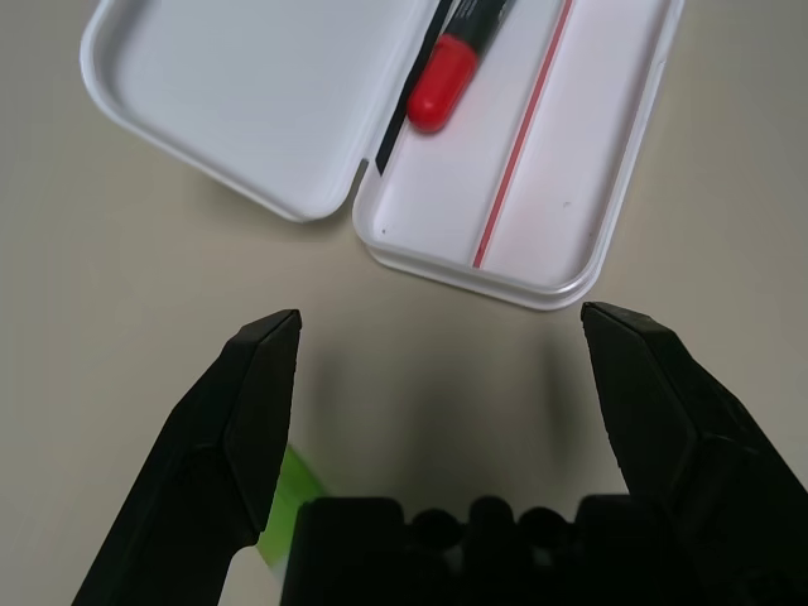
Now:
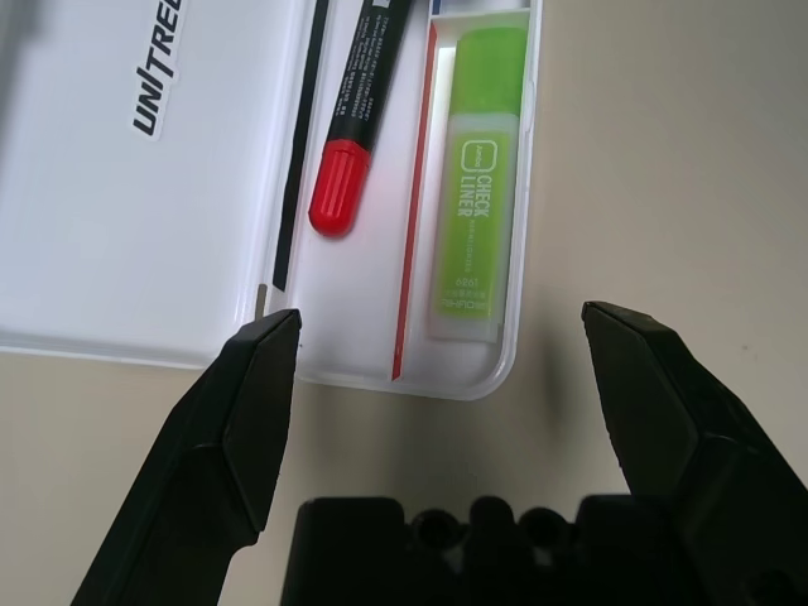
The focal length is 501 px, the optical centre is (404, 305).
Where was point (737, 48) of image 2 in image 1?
out of view
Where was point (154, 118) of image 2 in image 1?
out of view
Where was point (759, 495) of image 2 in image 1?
on the gripper
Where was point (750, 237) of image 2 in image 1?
out of view
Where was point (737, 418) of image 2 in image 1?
on the gripper
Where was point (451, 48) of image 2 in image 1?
out of view
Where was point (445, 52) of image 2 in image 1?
out of view
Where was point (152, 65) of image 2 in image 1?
out of view
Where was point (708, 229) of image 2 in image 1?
out of view
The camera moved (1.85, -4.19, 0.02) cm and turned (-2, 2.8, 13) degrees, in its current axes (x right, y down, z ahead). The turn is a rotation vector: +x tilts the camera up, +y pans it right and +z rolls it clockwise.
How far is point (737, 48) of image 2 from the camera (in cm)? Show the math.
In image 1: out of view, so can't triangulate
Depth by eye ~ 17.1 cm
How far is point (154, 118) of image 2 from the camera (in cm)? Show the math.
In image 1: out of view, so can't triangulate
Depth by eye ~ 15.7 cm
